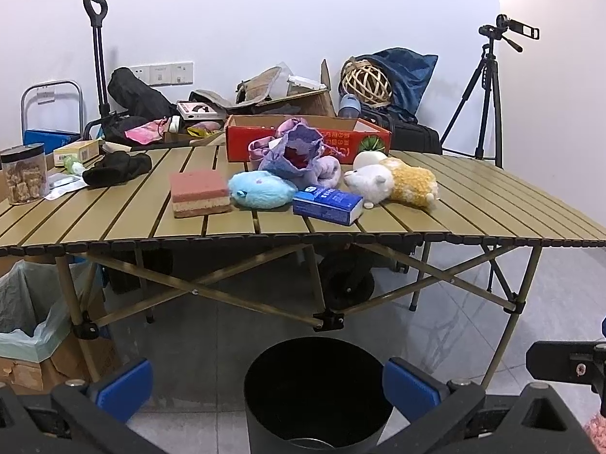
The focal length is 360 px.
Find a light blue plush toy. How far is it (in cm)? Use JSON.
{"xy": [261, 188], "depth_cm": 44.3}
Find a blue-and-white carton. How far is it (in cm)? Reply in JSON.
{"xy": [327, 204], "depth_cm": 42.0}
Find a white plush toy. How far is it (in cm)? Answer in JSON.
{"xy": [370, 182], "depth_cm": 46.0}
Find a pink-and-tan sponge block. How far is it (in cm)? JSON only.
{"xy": [199, 192], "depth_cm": 42.8}
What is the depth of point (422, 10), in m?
1.164
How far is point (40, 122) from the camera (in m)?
1.235
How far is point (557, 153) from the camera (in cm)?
136.7
